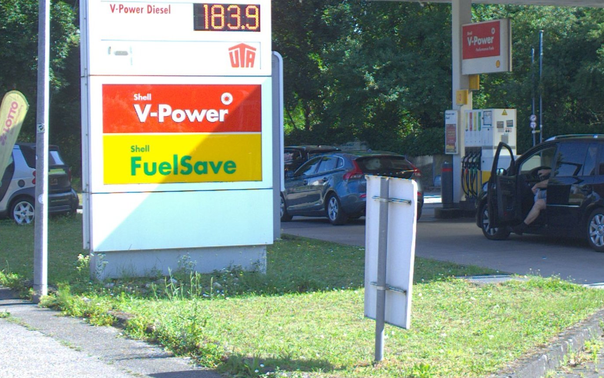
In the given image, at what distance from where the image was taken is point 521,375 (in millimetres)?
10307

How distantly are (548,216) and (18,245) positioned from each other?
25.6ft

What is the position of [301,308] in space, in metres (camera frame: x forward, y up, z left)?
(13.90, -1.10, 0.00)

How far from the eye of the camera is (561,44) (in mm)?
45048

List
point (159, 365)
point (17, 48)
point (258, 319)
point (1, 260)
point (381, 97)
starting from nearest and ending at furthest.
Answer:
point (159, 365) → point (258, 319) → point (1, 260) → point (17, 48) → point (381, 97)

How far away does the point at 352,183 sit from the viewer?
91.3ft

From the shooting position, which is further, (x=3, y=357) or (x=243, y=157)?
(x=243, y=157)

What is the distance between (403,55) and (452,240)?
2435 centimetres

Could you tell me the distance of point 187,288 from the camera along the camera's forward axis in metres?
15.4

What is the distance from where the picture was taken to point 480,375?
10.2m

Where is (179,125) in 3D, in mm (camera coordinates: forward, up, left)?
(15765, 668, 1291)

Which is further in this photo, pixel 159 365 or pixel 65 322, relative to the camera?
pixel 65 322

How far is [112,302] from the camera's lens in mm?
14310

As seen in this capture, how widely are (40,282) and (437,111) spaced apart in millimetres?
32830

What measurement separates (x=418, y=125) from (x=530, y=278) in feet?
109

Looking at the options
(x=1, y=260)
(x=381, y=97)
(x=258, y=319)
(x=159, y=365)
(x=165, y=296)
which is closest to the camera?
(x=159, y=365)

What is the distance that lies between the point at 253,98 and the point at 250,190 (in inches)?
38.6

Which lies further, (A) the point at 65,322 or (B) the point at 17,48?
(B) the point at 17,48

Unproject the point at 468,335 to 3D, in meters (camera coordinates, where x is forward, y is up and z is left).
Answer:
(12.11, -1.18, -1.35)

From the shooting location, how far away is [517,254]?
2067 cm

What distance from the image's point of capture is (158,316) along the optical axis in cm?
1294

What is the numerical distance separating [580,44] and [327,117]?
1297 cm

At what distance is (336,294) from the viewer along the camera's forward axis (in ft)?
49.7
